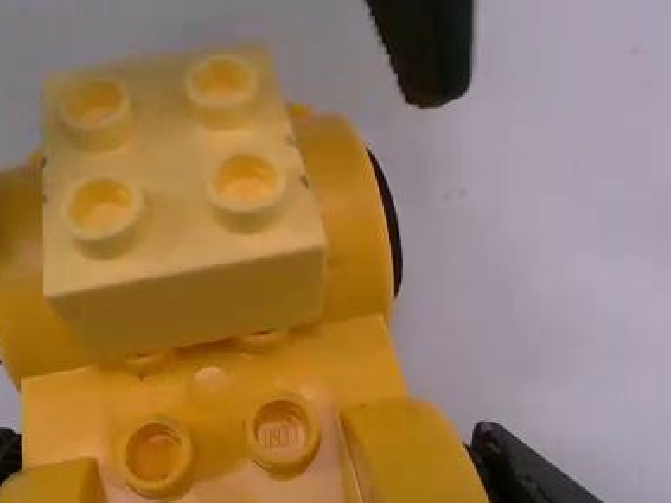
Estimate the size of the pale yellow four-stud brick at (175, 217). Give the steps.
Physical size ≈ 3.9 cm
Opposite edges: (146, 57), (199, 343)
Apparent size = √((199 − 146)² + (343 − 57)²) = 291 px
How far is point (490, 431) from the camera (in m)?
0.088
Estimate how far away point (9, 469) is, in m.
0.086
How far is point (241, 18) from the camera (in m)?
0.156
